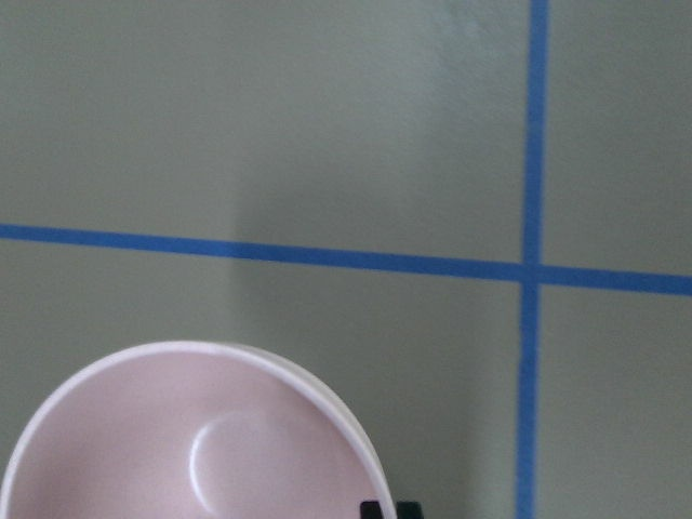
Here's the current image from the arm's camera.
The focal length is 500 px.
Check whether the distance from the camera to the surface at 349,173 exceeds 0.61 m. no
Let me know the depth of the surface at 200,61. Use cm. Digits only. 31
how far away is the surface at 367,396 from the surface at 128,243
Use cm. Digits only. 18
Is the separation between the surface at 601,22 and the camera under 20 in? yes
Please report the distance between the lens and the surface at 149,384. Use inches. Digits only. 8
